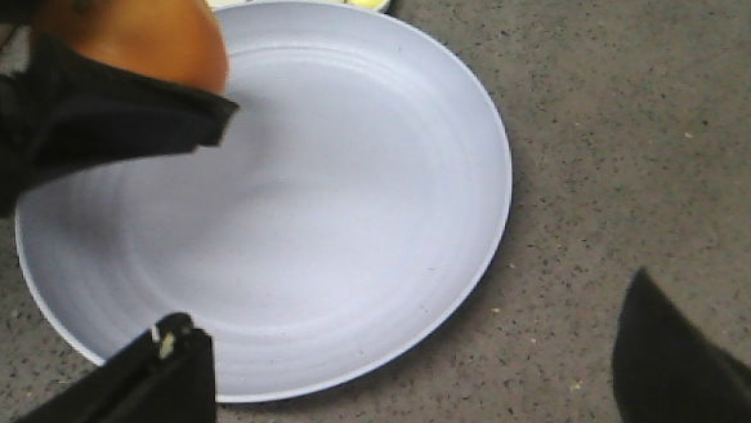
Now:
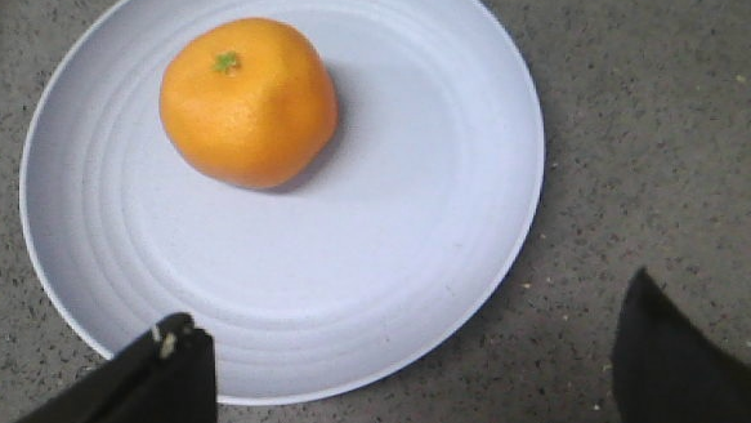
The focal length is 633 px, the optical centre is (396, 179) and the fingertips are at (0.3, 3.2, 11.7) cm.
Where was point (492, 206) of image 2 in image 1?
[464, 233]
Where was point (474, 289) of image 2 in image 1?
[444, 305]
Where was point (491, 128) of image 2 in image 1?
[464, 166]
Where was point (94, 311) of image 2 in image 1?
[75, 317]
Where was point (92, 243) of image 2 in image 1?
[79, 254]
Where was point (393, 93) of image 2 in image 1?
[374, 134]
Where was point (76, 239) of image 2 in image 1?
[64, 249]
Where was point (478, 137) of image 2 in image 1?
[452, 174]
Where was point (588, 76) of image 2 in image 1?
[552, 129]
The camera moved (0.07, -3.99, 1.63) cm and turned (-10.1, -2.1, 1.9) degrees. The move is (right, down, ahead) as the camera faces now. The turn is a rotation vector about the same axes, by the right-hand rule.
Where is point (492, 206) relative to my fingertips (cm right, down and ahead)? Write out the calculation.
Same point in image 1: (464, 233)
Lens distortion: small
Without the rotation = (464, 233) rotated by (10.1, 2.1, -1.9) degrees = (488, 118)
Shift in y = 118 - 206 = -88 px
Pixels from centre = 118 - 179 = -61 px
Depth = (focal length * move down - pixels from centre * move ahead) / shift = (633 * (-3.99) - (-61) * 1.63) / (-88) = (-2525.67 - (-99.43)) / (-88) = -2426.24 / (-88) = 27.6 cm
Right of the camera = (x - centre x) * depth / focal length = (492 - 396) * 27.6 / 633 = 4.2 cm
Down from the camera = (y - centre y) * depth / focal length = (206 - 179) * 27.6 / 633 = 1.2 cm
From the fingertips = (right, down, depth) - fingertips = (4.2, 1.2, 27.6) - (0.3, 3.2, 11.7) = (3.9, -2.0, 15.9) cm
Between the fingers? no
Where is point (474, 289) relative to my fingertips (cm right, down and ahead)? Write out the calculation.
Same point in image 1: (444, 305)
Lens distortion: small
Without the rotation = (444, 305) rotated by (10.1, 2.1, -1.9) degrees = (469, 190)
Shift in y = 190 - 289 = -99 px
Pixels from centre = 190 - 179 = 11 px
Depth = (focal length * move down - pixels from centre * move ahead) / shift = (633 * (-3.99) - 11 * 1.63) / (-99) = (-2525.67 - 17.93) / (-99) = -2543.6 / (-99) = 25.7 cm
Right of the camera = (x - centre x) * depth / focal length = (474 - 396) * 25.7 / 633 = 3.2 cm
Down from the camera = (y - centre y) * depth / focal length = (289 - 179) * 25.7 / 633 = 4.5 cm
From the fingertips = (right, down, depth) - fingertips = (3.2, 4.5, 25.7) - (0.3, 3.2, 11.7) = (2.9, 1.3, 14.0) cm
Between the fingers? no
